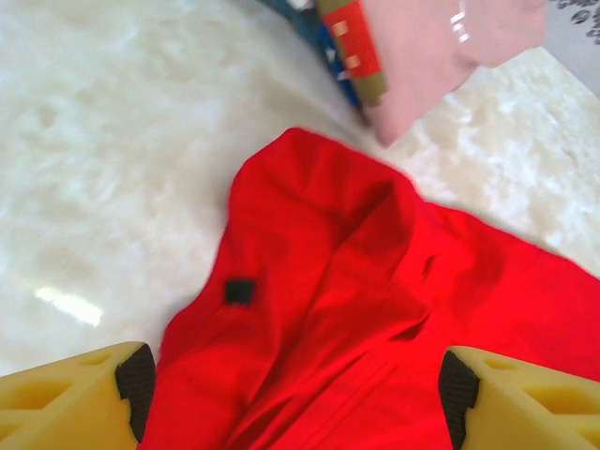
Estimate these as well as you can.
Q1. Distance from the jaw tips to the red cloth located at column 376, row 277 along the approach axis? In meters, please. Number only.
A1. 0.124

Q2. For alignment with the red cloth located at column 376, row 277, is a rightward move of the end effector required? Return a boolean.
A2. true

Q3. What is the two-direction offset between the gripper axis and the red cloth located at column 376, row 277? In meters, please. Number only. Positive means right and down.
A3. 0.049, 0.056

